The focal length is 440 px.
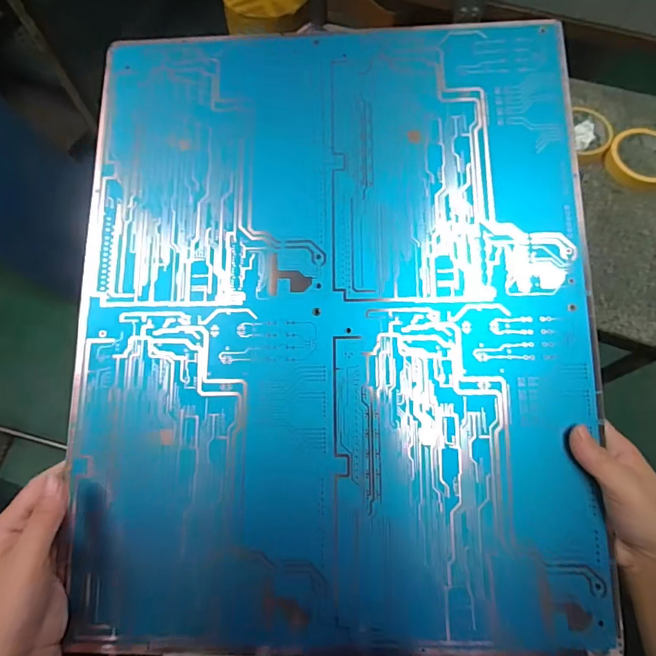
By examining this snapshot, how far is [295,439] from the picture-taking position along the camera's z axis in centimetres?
34.0

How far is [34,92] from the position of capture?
4.229 feet

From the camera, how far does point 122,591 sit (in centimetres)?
32.8

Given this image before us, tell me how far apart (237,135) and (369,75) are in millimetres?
128

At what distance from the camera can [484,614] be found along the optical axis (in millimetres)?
315

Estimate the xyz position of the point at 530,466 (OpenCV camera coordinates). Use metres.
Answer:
(0.152, 0.104, 0.329)

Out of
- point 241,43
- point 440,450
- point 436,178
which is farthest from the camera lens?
point 241,43

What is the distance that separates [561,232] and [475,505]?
22.5cm

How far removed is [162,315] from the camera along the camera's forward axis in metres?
0.361

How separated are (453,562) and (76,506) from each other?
0.944 feet

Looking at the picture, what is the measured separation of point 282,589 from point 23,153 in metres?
1.218

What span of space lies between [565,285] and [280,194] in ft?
0.801

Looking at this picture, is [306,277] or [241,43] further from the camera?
[241,43]

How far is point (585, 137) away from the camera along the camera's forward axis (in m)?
0.612

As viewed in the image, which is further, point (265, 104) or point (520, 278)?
point (265, 104)

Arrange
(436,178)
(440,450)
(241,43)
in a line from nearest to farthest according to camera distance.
(440,450) < (436,178) < (241,43)

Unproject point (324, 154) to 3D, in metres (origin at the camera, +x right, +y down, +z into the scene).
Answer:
(-0.003, -0.149, 0.375)

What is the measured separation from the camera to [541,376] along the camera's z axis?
1.101 ft

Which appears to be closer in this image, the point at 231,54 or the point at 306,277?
the point at 306,277

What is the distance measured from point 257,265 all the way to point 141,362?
12.3 cm

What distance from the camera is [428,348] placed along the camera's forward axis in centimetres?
34.5

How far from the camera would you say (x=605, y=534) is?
0.319 m

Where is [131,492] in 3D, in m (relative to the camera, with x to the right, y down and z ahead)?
(-0.152, 0.127, 0.338)
